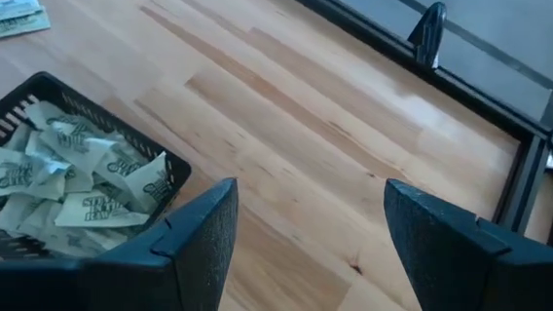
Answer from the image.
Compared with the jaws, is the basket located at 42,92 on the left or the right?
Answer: In the photo, the basket located at 42,92 is found to the left of the gripper.
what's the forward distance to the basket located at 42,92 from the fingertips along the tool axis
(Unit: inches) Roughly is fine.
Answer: Projected onto the approach axis, the distance from the fingertips to the basket located at 42,92 comes to 6in.
